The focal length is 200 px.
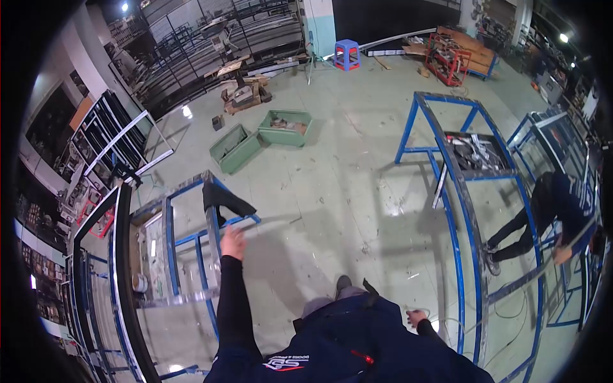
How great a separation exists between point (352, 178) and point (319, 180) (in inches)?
11.96

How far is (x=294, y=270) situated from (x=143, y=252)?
113.6 centimetres

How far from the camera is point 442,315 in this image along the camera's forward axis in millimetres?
1092

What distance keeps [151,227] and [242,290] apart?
1003 millimetres

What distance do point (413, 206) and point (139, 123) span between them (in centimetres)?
471.6

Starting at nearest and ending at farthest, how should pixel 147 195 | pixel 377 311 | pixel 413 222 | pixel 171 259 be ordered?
pixel 377 311 → pixel 171 259 → pixel 413 222 → pixel 147 195

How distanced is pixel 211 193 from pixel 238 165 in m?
1.095

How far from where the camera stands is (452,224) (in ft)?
4.046

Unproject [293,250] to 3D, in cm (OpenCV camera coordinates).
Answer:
(-17.9, 47.3, 151.3)

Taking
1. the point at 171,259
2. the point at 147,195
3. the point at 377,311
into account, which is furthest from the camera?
the point at 147,195

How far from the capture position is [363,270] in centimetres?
136.3

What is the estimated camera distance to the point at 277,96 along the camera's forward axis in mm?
2447

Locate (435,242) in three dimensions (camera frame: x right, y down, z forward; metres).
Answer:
(0.978, 0.419, 1.369)

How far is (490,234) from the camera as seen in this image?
123.5 centimetres

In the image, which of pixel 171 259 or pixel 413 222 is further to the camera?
pixel 413 222

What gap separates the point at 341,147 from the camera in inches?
73.33

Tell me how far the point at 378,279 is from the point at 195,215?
1.853 meters

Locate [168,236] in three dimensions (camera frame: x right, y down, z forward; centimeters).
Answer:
(-78.9, 23.8, 81.3)

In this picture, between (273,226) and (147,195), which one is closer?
(273,226)

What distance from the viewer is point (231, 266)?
1.625 ft

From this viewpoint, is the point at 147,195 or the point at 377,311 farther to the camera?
the point at 147,195

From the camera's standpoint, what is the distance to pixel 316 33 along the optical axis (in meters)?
2.425

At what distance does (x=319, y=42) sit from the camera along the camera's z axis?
2522mm
